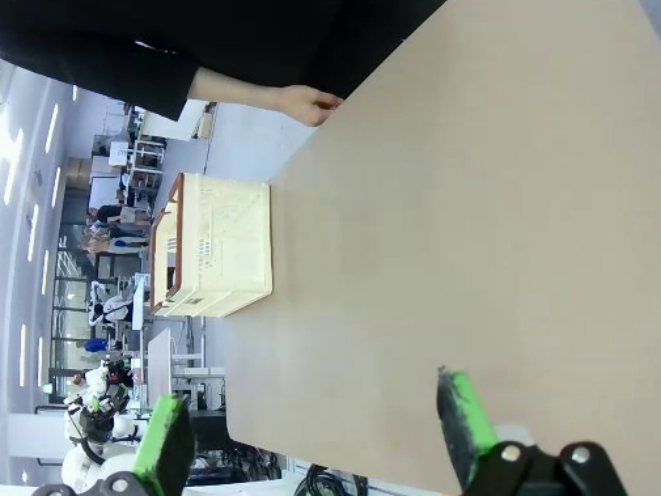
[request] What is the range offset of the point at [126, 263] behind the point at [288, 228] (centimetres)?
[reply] 396.1cm behind.
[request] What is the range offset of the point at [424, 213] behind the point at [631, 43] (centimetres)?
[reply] 24.8cm behind.
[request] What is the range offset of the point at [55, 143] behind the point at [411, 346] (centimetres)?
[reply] 418.4cm behind.
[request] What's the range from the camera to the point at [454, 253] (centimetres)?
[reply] The camera is 52.5cm from the point at [454, 253].
